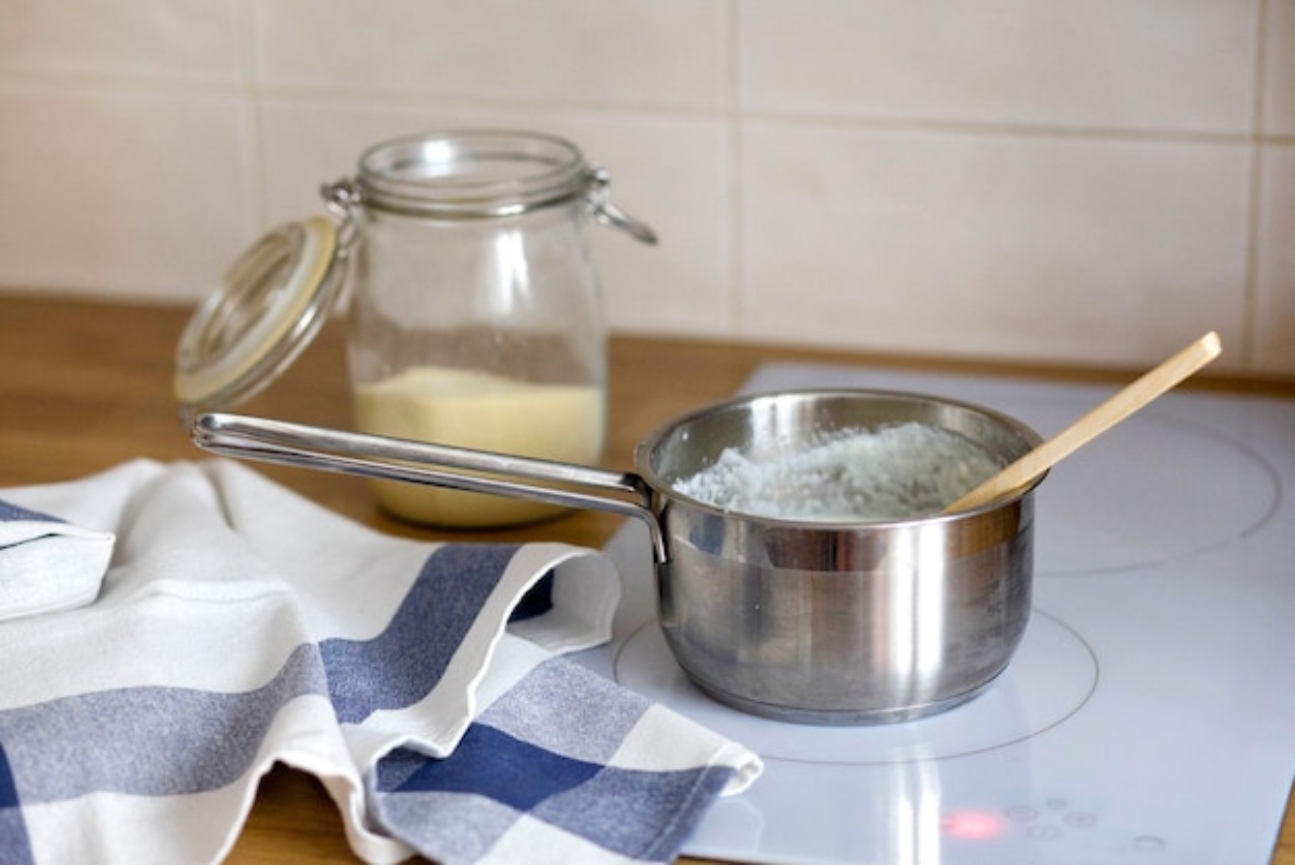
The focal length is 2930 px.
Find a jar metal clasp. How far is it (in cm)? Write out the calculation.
Position in the image: (609, 210)
Endpoints: (588, 170), (650, 245)
Size in pixels = √((650 - 588)² + (245 - 170)²) = 97 px
Real size ≈ 4.4 cm
Distance = focal length × real size / size in pixels = 2930 × 4.4 / 97 = 132.9 cm
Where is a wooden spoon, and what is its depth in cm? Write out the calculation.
Position in the image: (1093, 423)
Endpoints: (944, 512), (1219, 342)
Size in pixels = √((1219 - 944)² + (512 - 342)²) = 323 px
Real size ≈ 11.9 cm
Distance = focal length × real size / size in pixels = 2930 × 11.9 / 323 = 107.9 cm
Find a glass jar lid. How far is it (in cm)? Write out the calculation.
Position in the image: (259, 315)
Endpoints: (183, 410), (334, 226)
Size in pixels = √((334 - 183)² + (410 - 226)²) = 238 px
Real size ≈ 10.6 cm
Distance = focal length × real size / size in pixels = 2930 × 10.6 / 238 = 130.5 cm
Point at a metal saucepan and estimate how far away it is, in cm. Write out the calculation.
Position in the image: (764, 570)
Endpoints: (205, 414), (1025, 619)
Size in pixels = √((1025 - 205)² + (619 - 414)²) = 845 px
Real size ≈ 31.0 cm
Distance = focal length × real size / size in pixels = 2930 × 31.0 / 845 = 107.5 cm
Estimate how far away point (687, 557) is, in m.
1.084
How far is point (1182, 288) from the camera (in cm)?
142.8
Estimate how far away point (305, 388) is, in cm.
146.4
